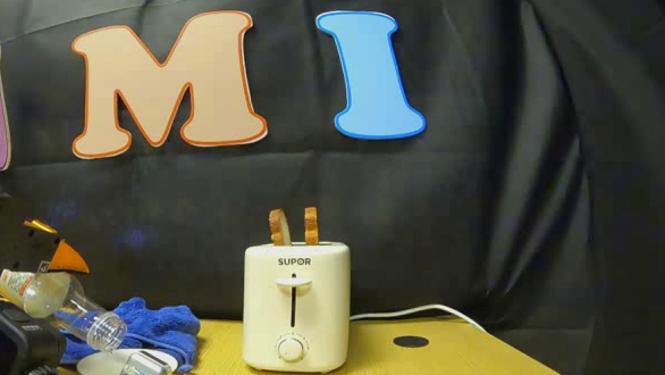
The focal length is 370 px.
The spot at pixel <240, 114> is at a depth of 62 cm.
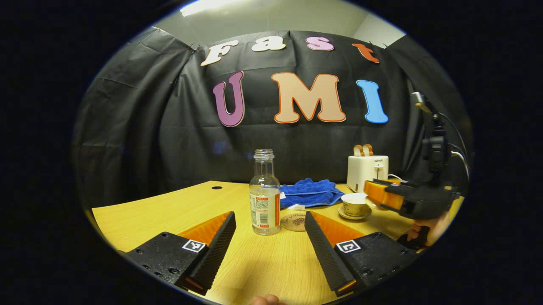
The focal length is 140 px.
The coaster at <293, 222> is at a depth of 30 cm.
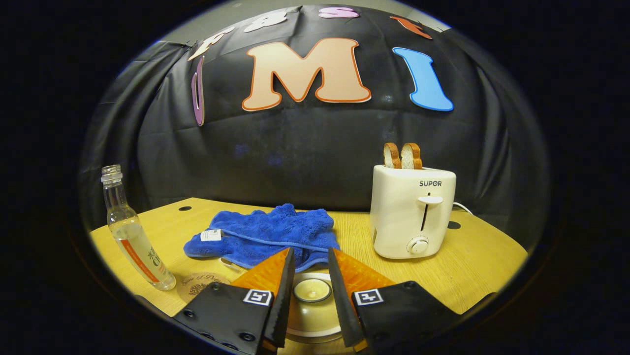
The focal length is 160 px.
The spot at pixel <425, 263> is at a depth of 19 cm.
